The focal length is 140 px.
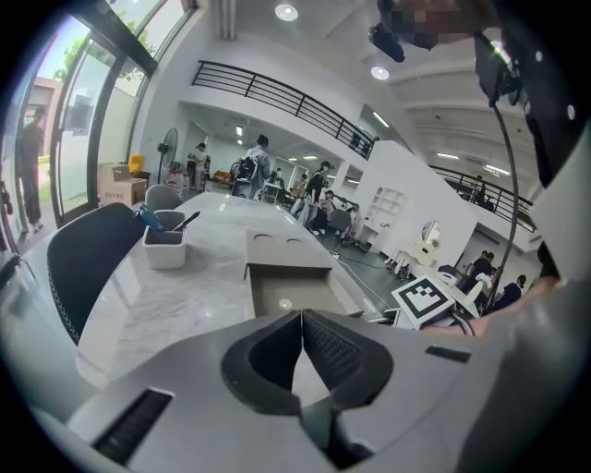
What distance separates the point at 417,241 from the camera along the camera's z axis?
2.766 metres

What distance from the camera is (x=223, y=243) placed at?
399 mm

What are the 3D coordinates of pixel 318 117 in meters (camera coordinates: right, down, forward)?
(0.583, -3.716, 3.430)

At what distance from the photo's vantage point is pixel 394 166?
342.7 cm

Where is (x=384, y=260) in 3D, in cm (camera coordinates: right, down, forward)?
(223.6, 56.1, 329.1)

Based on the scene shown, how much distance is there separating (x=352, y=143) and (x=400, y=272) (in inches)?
175.06

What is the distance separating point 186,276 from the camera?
0.240 metres

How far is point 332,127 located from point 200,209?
490.2 centimetres

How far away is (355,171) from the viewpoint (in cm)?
492.6

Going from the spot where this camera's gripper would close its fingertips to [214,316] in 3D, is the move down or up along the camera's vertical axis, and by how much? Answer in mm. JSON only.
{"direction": "down", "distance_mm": 77}

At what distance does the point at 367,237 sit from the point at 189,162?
256.54 inches

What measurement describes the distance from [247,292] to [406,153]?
16.526 ft

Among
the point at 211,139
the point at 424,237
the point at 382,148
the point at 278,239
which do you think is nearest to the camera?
the point at 278,239

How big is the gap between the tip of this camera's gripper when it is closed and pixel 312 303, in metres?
0.216

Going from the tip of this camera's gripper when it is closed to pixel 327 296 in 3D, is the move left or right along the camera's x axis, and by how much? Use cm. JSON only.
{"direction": "right", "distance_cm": 6.5}

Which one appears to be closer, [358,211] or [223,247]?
[223,247]

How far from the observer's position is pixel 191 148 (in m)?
3.923

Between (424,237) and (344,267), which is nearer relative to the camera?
(344,267)

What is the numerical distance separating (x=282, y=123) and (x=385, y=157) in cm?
332.7

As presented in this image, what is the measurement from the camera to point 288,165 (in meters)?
5.967

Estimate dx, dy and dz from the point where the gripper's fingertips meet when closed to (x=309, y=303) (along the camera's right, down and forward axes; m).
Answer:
(0.017, 0.093, 0.191)

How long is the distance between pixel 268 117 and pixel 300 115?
100.4 cm

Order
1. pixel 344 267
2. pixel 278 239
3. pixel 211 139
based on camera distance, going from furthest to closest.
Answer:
pixel 211 139, pixel 344 267, pixel 278 239

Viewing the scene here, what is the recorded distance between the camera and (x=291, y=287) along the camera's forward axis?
0.326 metres

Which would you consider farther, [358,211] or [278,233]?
[358,211]

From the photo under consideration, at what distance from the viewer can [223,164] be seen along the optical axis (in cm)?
540.9

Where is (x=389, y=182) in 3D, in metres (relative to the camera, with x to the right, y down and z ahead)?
(2.708, -1.718, 3.589)
